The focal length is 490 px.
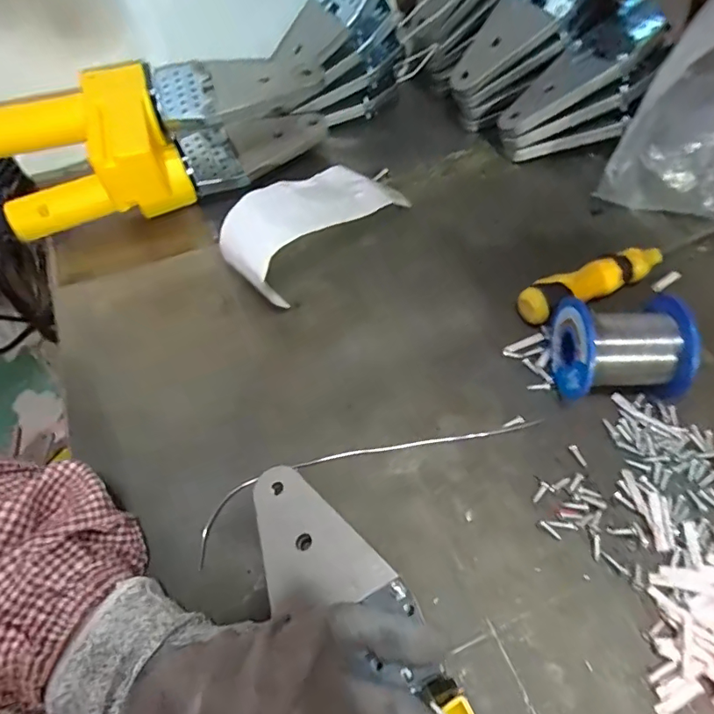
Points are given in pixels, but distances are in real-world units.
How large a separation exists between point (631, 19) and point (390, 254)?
0.970ft

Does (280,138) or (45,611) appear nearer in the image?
(45,611)

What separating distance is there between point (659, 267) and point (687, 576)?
22.6 cm

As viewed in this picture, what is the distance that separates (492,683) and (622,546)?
0.335ft

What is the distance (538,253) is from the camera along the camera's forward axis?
41.2cm

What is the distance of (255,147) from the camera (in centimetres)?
46.4

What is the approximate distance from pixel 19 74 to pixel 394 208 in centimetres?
34.4

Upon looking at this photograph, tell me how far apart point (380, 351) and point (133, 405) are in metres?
0.171

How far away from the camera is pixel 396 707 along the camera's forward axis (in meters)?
0.178

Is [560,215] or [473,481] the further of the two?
[560,215]

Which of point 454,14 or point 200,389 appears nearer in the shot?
point 200,389

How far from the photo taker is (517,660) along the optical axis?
0.805 ft

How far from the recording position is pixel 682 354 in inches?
11.09

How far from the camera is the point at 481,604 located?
0.850 ft

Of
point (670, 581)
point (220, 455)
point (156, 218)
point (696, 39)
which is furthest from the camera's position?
point (156, 218)

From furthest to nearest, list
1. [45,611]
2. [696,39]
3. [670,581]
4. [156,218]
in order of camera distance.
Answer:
[156,218] → [696,39] → [670,581] → [45,611]

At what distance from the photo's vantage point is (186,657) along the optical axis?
0.706 ft

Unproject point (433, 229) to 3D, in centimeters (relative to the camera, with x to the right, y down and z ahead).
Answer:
(6.7, -11.1, 42.4)

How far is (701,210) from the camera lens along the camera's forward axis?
39.5 centimetres

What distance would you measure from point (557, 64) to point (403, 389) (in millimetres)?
349

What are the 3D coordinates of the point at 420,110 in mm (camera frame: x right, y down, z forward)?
(68, -263, 519)

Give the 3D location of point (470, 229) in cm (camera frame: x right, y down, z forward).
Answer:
(10.0, -11.2, 42.8)

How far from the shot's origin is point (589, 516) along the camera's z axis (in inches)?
10.95
